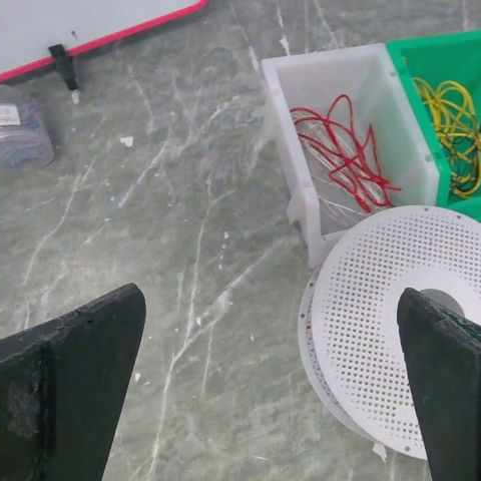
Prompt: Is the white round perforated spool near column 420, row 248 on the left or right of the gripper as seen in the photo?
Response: From what I can see, right.

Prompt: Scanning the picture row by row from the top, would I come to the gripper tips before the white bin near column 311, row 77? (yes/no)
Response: No.

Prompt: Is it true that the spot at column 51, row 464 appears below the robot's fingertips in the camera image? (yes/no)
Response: Yes.

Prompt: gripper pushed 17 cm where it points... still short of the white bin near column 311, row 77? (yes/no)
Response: yes

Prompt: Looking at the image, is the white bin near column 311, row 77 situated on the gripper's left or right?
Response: Right.

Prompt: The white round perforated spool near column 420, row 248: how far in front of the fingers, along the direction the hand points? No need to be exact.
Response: That'd be 14 cm.

